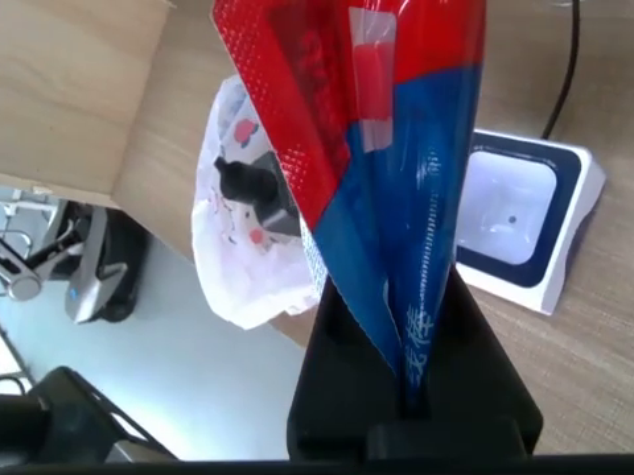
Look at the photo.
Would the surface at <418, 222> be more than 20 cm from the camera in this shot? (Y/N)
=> N.
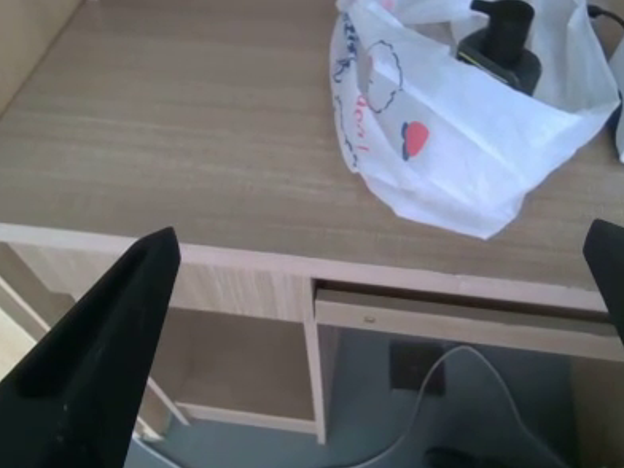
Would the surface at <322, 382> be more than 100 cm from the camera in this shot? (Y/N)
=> N.
